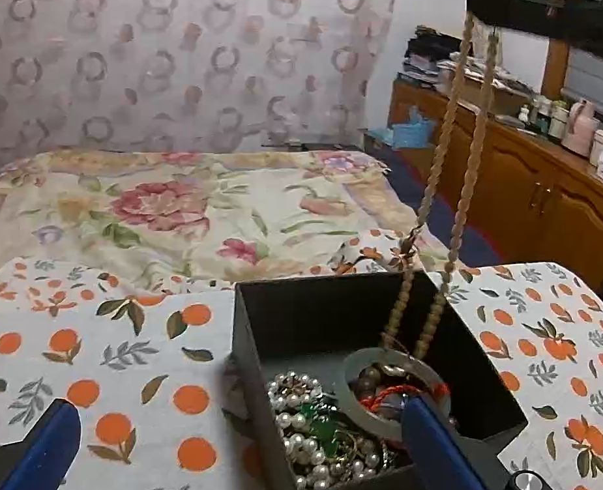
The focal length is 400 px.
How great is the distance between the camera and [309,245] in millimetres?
906

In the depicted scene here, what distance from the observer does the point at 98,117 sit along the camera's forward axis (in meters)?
1.714

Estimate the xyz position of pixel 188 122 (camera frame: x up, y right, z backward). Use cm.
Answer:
(62.9, -55.4, -191.0)

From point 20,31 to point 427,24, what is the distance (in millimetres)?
2140

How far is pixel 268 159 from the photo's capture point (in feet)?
4.392

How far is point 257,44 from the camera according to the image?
1.818m

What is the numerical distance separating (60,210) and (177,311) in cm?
80.9

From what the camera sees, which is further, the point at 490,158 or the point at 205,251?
the point at 490,158

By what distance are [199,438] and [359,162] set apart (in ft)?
4.337

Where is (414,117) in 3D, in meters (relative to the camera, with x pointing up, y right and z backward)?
(0.681, 0.612, -2.013)

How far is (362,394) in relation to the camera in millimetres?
216

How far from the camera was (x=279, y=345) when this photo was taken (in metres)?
0.247

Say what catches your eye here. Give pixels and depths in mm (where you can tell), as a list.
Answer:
- pale green bangle (373,373)
- pearl strand (298,431)
- bead string (441,150)
- open black box (496,404): 189 mm

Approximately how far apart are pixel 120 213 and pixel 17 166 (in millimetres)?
452

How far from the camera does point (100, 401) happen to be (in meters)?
0.200

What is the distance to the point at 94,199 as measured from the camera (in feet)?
3.217

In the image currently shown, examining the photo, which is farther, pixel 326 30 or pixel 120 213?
pixel 326 30

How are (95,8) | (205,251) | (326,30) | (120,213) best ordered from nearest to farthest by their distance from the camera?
(205,251)
(120,213)
(95,8)
(326,30)
